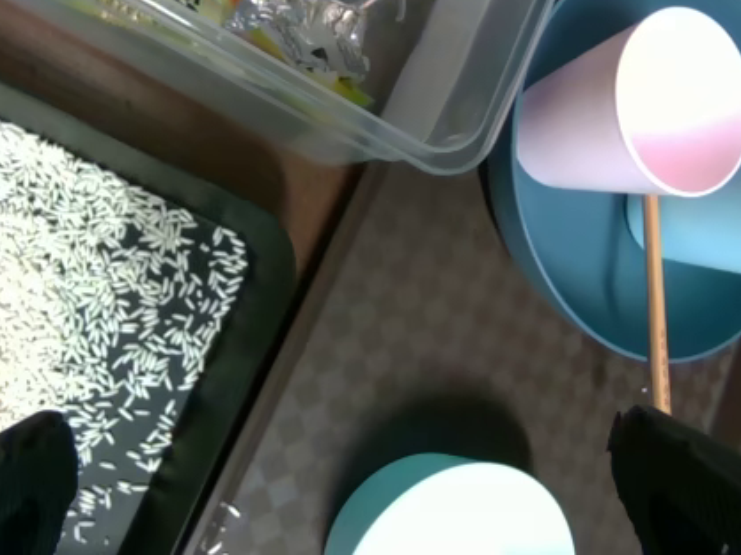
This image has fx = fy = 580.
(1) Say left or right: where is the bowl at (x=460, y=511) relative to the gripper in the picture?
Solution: Right
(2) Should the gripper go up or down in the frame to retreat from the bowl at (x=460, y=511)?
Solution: Up
